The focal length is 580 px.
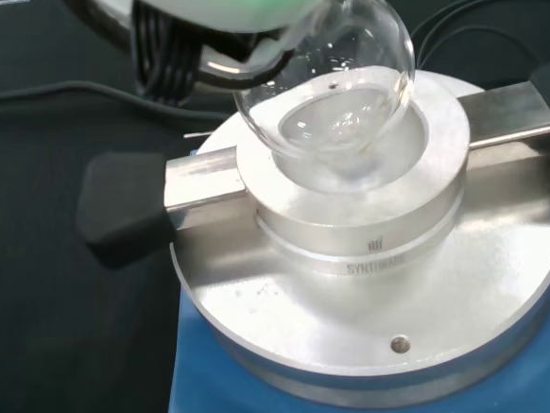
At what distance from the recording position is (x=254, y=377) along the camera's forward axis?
0.21 meters

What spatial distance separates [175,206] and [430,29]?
0.29 meters

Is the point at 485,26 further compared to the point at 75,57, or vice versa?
the point at 75,57

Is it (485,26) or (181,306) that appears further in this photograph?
(485,26)

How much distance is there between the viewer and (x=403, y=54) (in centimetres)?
15.5

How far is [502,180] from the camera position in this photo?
202 mm

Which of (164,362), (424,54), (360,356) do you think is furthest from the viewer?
(424,54)

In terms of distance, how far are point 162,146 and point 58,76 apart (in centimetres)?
13.7

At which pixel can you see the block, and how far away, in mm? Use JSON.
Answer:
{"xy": [361, 249], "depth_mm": 181}

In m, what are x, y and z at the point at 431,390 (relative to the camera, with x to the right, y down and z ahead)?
(0.049, 0.058, 0.184)

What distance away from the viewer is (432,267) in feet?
0.61

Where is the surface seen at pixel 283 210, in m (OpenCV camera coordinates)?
(0.003, 0.001, 0.179)

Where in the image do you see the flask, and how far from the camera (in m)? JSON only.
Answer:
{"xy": [338, 97], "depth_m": 0.154}

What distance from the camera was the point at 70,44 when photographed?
486mm

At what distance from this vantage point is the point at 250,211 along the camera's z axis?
0.20 meters

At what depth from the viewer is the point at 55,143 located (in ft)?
1.33

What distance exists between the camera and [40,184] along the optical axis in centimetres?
38.2

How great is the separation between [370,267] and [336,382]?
0.04 m

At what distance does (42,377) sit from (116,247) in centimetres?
13.9
